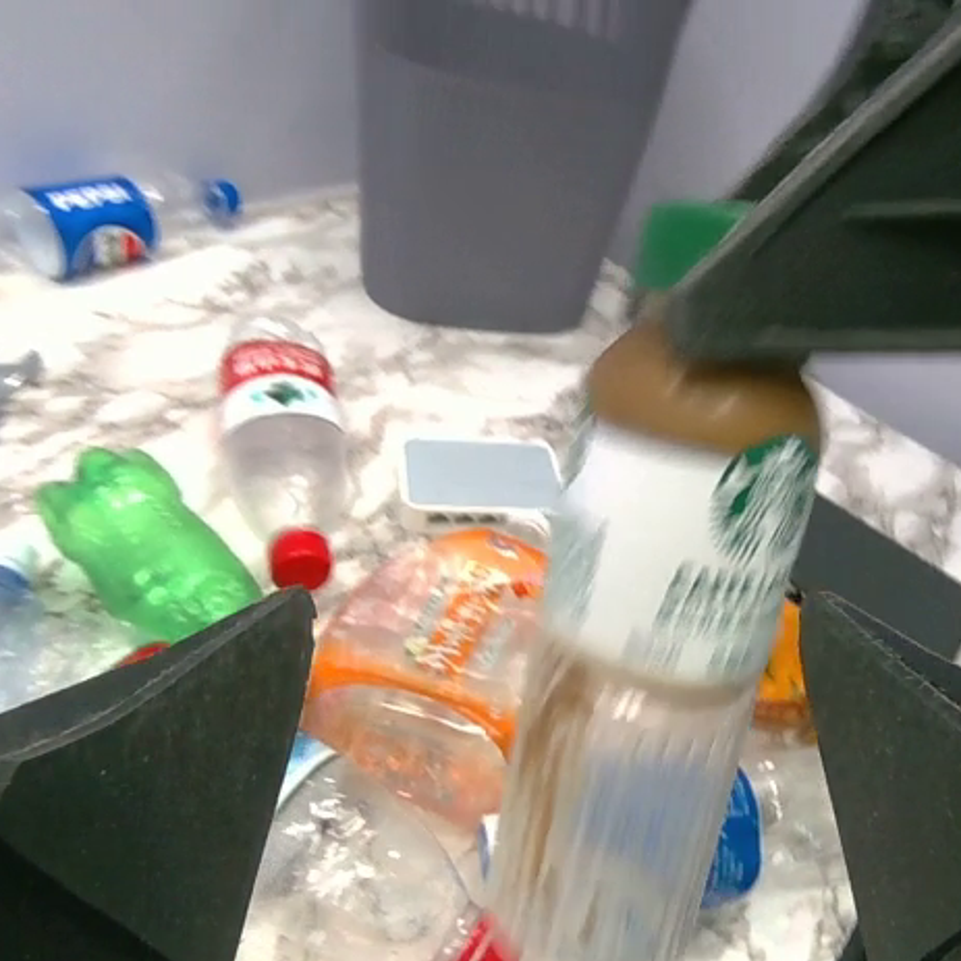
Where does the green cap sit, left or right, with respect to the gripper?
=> right
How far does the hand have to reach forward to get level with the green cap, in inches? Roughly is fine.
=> 2 inches
